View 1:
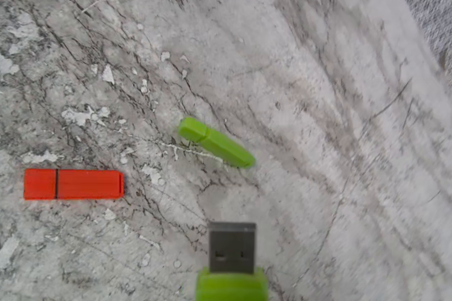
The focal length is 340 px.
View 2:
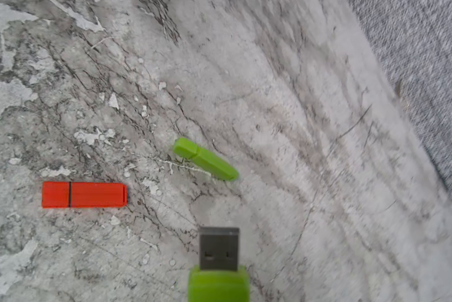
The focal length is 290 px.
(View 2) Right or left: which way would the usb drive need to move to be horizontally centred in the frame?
right
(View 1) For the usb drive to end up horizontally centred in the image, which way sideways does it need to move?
right
